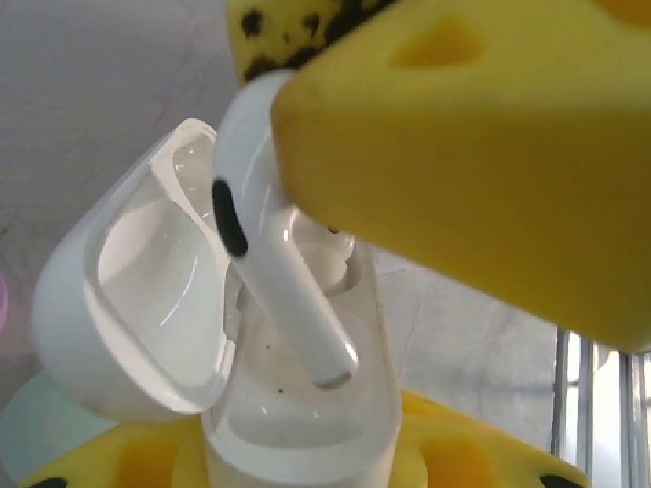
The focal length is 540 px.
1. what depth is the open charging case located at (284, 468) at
5.1 cm.
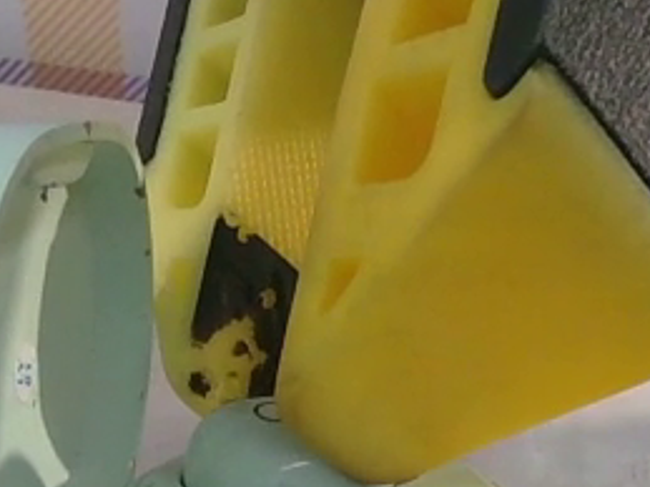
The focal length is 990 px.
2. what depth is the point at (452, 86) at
8.1 cm.
